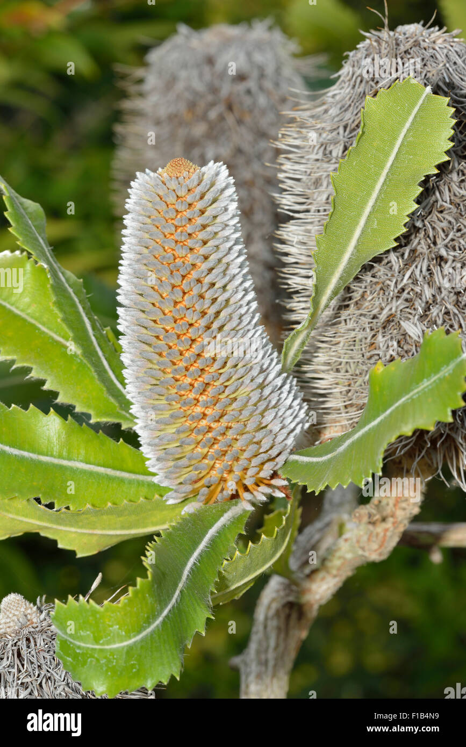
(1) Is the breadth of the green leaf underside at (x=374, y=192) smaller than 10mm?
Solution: no
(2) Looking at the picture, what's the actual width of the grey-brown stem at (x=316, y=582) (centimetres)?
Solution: 2.2cm
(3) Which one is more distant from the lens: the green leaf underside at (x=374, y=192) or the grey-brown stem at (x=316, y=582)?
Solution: the grey-brown stem
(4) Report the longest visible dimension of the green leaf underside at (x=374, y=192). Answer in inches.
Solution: 3.9in
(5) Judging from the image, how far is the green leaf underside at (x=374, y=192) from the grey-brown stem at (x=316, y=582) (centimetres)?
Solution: 18.4cm
